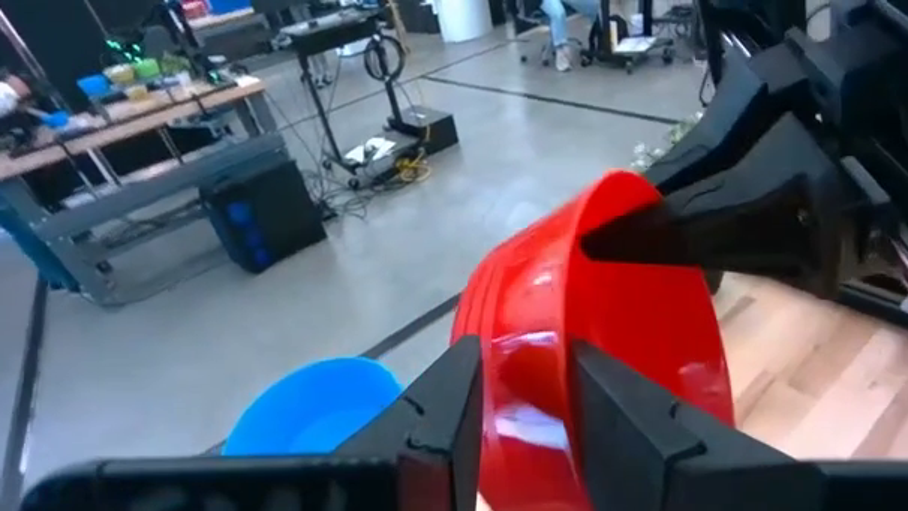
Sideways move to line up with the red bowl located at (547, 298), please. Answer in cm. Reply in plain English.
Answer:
From here, 0.4 cm right.
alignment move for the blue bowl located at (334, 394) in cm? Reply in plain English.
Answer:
12.1 cm left and 15.1 cm down to line up with the blue bowl located at (334, 394).
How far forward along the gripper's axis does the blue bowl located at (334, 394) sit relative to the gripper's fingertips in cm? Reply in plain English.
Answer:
I'd say 21.1 cm.
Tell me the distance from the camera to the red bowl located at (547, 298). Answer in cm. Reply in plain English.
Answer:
Approximately 11.0 cm.
